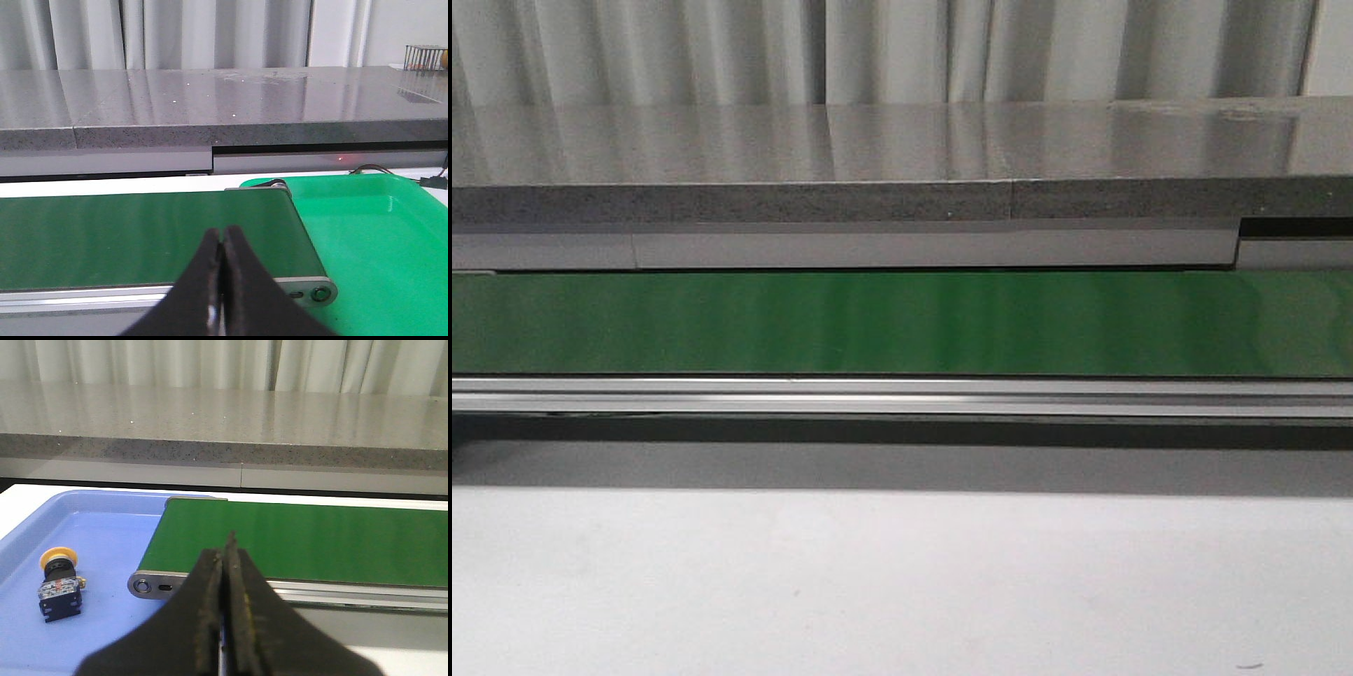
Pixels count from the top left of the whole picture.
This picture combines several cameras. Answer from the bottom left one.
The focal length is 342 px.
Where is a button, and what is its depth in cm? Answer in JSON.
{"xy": [58, 579], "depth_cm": 35.0}
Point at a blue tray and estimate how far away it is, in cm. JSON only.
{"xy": [106, 522], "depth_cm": 51.3}
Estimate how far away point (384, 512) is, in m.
0.421
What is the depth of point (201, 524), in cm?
38.9
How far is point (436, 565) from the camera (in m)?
0.327
